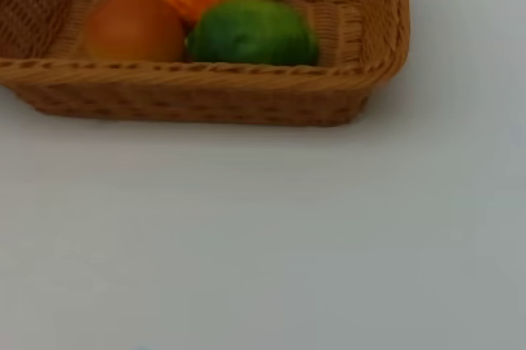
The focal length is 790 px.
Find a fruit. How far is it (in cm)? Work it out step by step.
Pixel: (242, 30)
Edges: (194, 28), (315, 34)
Size in pixels = √((315 - 194)² + (34 - 28)²) = 121 px
Physical size ≈ 8.1 cm
Distance = focal length · physical size / size in pixels = 790 · 8.1 / 121 = 52.9 cm
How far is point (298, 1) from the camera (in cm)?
65.0
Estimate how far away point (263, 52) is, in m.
0.51
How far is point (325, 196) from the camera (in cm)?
51.3
